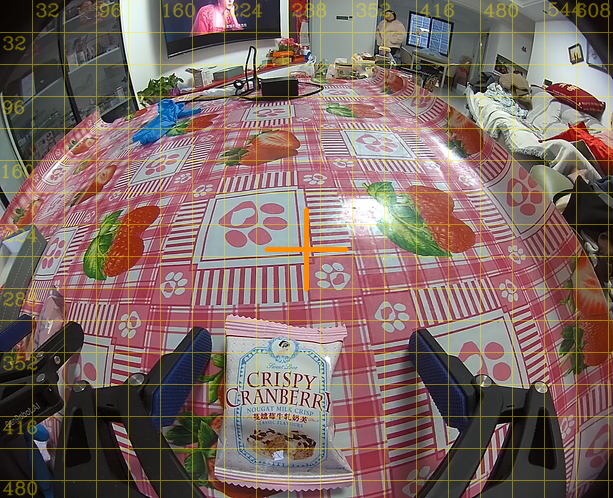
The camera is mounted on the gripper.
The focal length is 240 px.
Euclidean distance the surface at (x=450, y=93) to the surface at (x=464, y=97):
0.30 meters
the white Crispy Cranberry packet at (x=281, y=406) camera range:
0.08 meters
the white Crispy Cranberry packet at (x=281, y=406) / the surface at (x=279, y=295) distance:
0.06 meters
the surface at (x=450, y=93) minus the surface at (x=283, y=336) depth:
2.78 meters
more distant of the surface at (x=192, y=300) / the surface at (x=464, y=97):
The surface at (x=464, y=97)
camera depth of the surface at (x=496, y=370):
0.09 meters
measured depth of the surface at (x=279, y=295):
0.12 meters
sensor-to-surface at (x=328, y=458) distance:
0.07 meters
